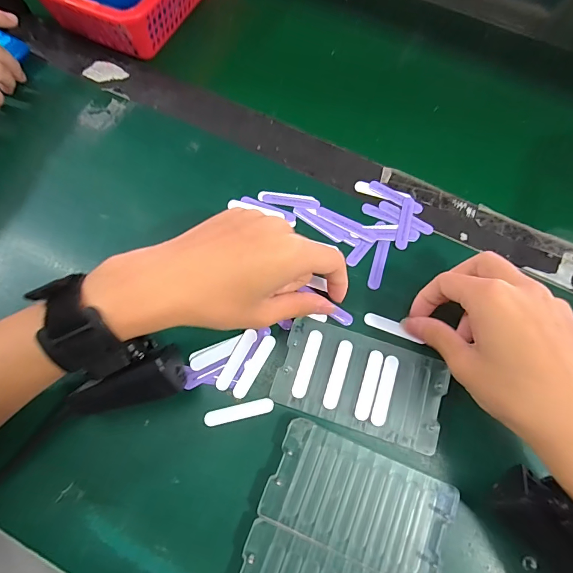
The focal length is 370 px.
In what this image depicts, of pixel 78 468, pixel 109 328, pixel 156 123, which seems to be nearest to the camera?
pixel 109 328

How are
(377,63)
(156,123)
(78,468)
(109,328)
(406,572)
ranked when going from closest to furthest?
(109,328) → (406,572) → (78,468) → (156,123) → (377,63)

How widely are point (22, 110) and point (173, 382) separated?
0.326 metres

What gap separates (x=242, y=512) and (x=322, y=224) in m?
0.229

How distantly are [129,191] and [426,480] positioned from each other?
33.0 centimetres

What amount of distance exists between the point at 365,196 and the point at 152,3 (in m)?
0.263

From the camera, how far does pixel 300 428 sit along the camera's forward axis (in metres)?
0.272

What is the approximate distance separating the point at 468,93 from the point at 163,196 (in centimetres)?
32.9

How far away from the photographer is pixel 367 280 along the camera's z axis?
31.3cm

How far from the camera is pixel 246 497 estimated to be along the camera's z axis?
261mm

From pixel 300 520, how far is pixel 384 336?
0.467 feet

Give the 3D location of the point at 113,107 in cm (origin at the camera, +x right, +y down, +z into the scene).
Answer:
(-16.9, -17.4, 36.4)

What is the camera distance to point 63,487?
0.262 m

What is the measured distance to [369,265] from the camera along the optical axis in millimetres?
317

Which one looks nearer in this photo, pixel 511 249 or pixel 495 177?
pixel 511 249

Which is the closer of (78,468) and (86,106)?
(78,468)

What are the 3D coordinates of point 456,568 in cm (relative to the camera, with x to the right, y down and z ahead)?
(11.3, 18.8, 25.0)

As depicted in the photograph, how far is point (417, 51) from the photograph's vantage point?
40.1cm

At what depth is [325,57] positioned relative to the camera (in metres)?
0.400

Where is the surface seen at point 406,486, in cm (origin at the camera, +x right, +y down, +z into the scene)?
(8.2, 13.6, 25.5)

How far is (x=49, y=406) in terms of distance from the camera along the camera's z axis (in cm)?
27.3

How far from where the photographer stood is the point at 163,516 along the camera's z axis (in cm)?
25.7

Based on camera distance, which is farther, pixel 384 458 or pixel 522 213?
pixel 522 213
